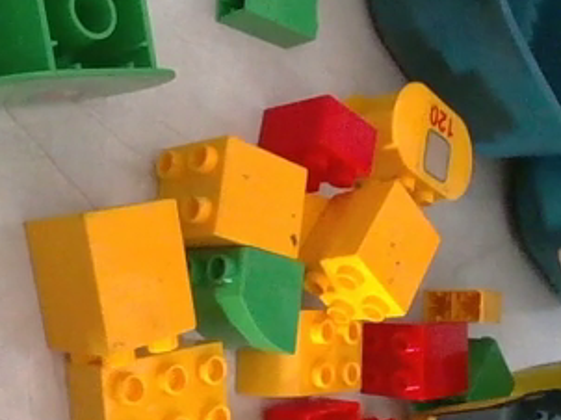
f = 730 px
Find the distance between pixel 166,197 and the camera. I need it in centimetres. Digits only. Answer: 23.8
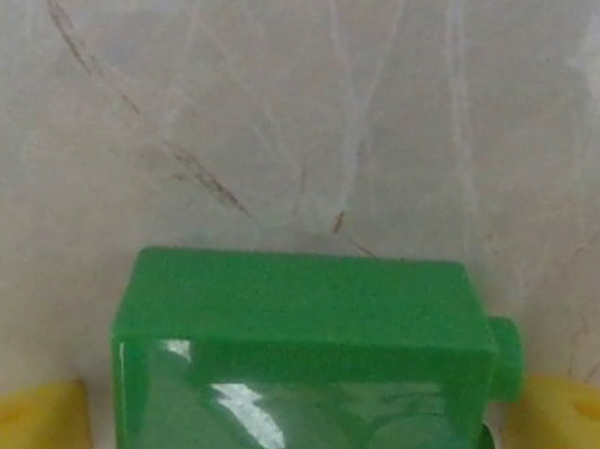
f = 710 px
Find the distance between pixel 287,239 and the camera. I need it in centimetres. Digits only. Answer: 8.3
